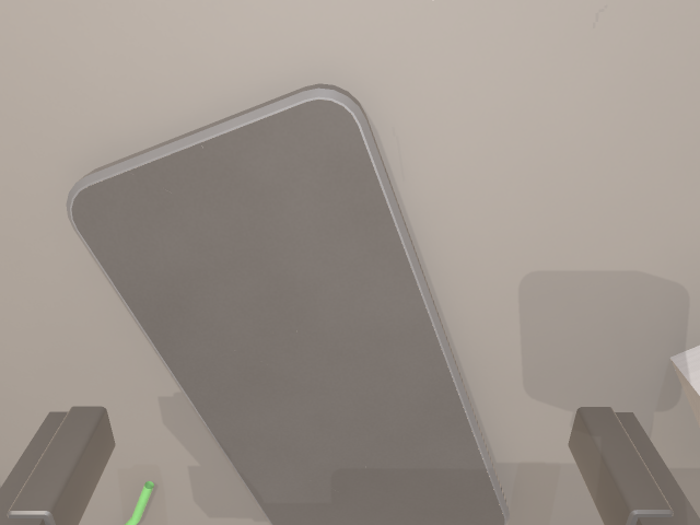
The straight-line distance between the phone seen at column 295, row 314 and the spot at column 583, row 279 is 3.0 inches.
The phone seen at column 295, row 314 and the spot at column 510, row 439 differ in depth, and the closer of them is the phone seen at column 295, row 314.
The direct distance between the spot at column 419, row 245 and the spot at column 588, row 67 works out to 2.2 inches.
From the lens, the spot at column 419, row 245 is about 5.8 inches away.
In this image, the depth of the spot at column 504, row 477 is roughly 7.4 inches.
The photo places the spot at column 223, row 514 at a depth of 7.8 inches.
